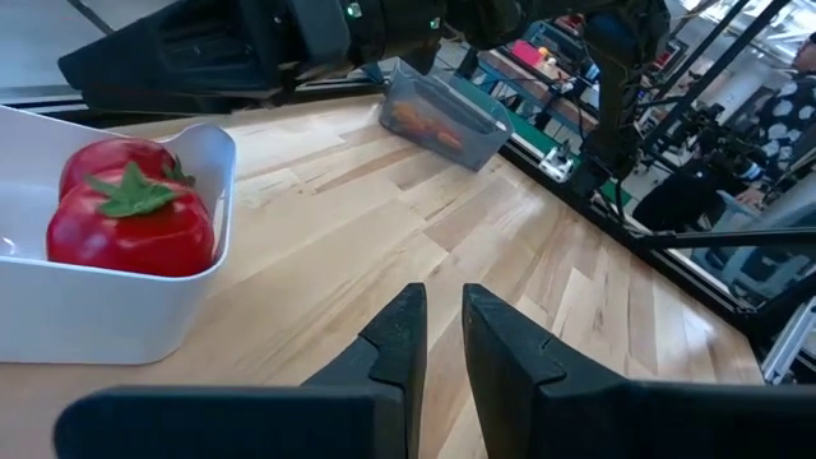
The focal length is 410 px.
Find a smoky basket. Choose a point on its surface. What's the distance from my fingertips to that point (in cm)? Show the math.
Where the fingertips would meet: at (448, 305), depth ≈ 11.0 cm
Smoky basket: at (439, 115), depth ≈ 58.7 cm
Ahead = object depth - fingertip depth = 58.7 - 11.0 = 47.7 cm
Right of the fingertips ≈ 3.1 cm
Down from the fingertips ≈ -18.6 cm
Distance = sqrt(ahead^2 + right^2 + down^2) = sqrt(47.7^2 + 3.1^2 + (-18.6)^2) = 51.3 cm
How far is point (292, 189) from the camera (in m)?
0.397
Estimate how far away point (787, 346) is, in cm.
60.4
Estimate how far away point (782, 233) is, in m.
0.609
